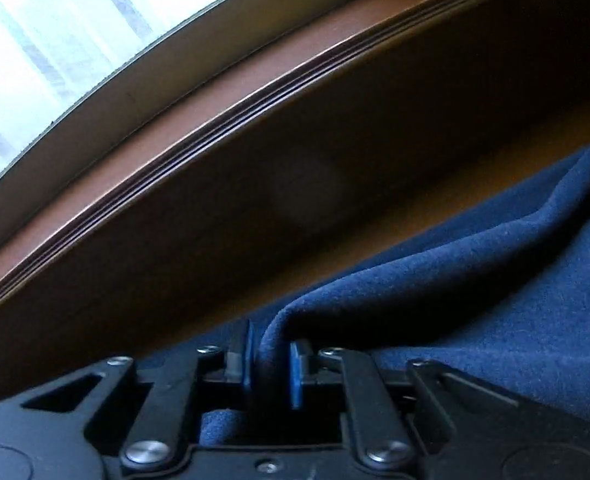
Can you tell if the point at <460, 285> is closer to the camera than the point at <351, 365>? no
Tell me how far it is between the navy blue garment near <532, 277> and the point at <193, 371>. about 12.2cm
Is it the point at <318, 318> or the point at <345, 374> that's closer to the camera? the point at <345, 374>
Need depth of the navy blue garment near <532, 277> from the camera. about 13.3cm
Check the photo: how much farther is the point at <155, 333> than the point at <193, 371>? about 13.9cm
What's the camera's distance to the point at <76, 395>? about 7.6cm
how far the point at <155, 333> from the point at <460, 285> about 17.4cm
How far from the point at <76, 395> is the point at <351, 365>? about 6.6cm
